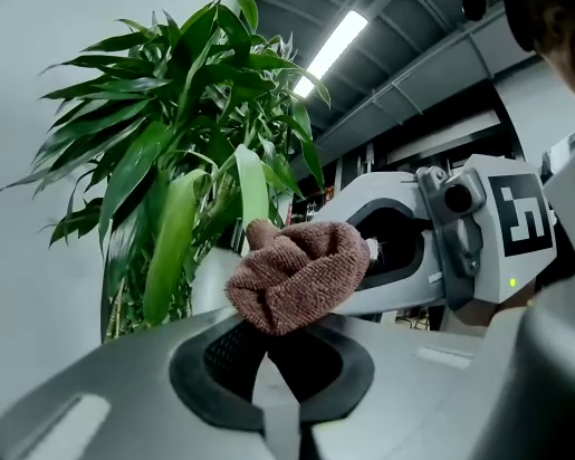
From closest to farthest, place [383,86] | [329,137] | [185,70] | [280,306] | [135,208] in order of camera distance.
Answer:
[280,306]
[135,208]
[185,70]
[383,86]
[329,137]

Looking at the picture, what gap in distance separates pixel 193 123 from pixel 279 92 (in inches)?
9.02

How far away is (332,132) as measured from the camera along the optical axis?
2.430 m

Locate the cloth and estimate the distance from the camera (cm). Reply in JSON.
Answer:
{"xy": [300, 271], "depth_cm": 6.6}

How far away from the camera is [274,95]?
0.332 m

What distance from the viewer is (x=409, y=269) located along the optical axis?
101mm

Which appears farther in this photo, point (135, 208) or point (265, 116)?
point (265, 116)

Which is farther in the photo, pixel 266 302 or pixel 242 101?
pixel 242 101

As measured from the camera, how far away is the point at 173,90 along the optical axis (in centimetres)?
19.7

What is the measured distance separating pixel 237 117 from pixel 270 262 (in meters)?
0.389

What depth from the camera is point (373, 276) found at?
0.102 meters

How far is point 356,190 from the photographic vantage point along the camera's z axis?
11.3cm

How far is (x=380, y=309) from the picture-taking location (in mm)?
96

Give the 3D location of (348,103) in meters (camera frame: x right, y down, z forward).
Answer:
(0.961, -1.853, 2.084)

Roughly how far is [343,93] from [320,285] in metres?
2.813

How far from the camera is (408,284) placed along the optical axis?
0.099 meters

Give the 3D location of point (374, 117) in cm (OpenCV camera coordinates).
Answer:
(120.8, -147.4, 189.7)

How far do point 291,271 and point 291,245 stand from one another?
13 mm
